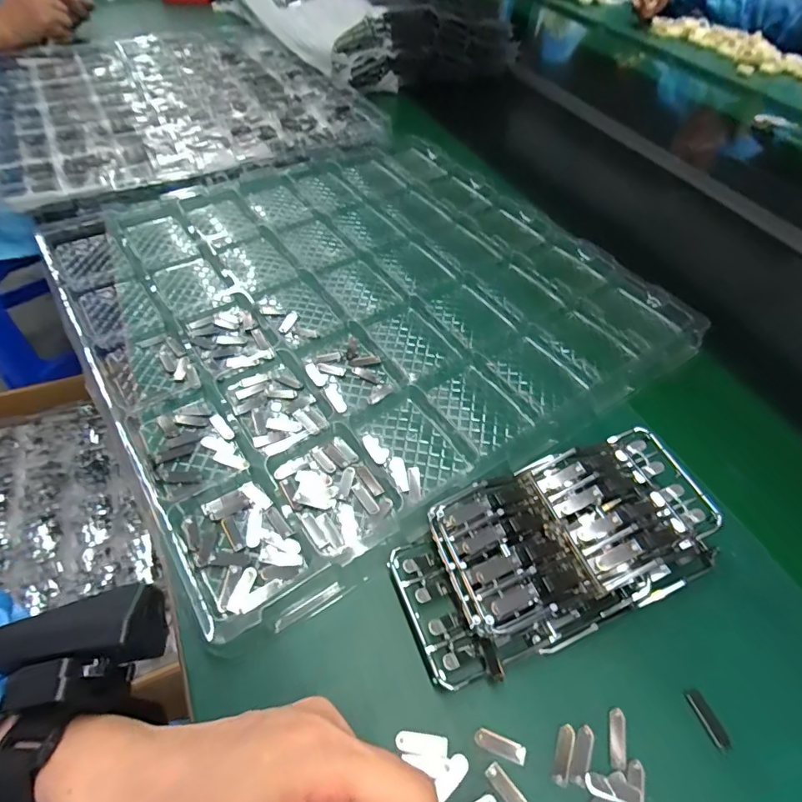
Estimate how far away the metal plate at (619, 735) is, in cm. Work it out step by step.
Edge pixels: (616, 707), (619, 771)
Real span ≈ 3.5 cm
Span in the image = √((619 − 616)² + (771 − 707)²) = 64 px
Focal length ≈ 470 px
Depth = focal length × real span / span in the image = 470 × 3.5 / 64 = 25.7 cm
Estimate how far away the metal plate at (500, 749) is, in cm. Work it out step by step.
Edge pixels: (474, 734), (526, 757)
Real span ≈ 3.1 cm
Span in the image = √((526 − 474)² + (757 − 734)²) = 57 px
Depth = focal length × real span / span in the image = 470 × 3.1 / 57 = 25.6 cm
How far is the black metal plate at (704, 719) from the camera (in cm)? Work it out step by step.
Edge pixels: (689, 689), (728, 750)
Real span ≈ 4.2 cm
Span in the image = √((728 − 689)² + (750 − 689)²) = 72 px
Depth = focal length × real span / span in the image = 470 × 4.2 / 72 = 27.4 cm
